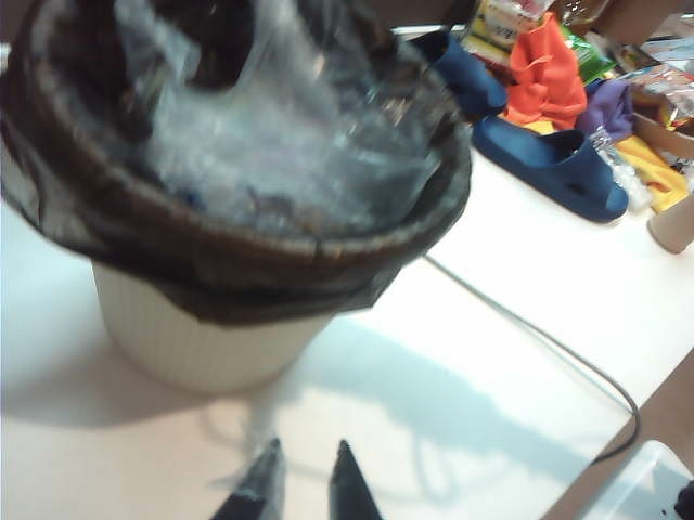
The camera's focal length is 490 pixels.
Input: From the camera, how far is the point at (286, 492)? Use cm. Leave out the unit.
Output: 40.0
Input: The dark blue slipper at (553, 163) is how far from the camera? Use cm. Leave out the unit.
Output: 78.4
Input: Say how far the dark blue slipper at (553, 163) is from the cream ribbed trash can at (185, 337). Use cm. Leave out the unit.
Output: 65.9
Input: Camera distance of the black garbage bag at (218, 272)? Use cm. Leave out the unit.
Output: 22.1
Input: Give me the depth of the point at (618, 24). Use cm. Leave out the unit.
Output: 113.3
Input: How much more distant than the point at (378, 238) is the cream ribbed trash can at (185, 337)? Use cm. Leave out the unit.
Output: 9.0
Input: Depth to the point at (490, 37), please. Use cm. Leave out the unit.
Output: 85.7
Input: The point at (264, 499) is it farther from camera than the point at (89, 486)?
Output: no
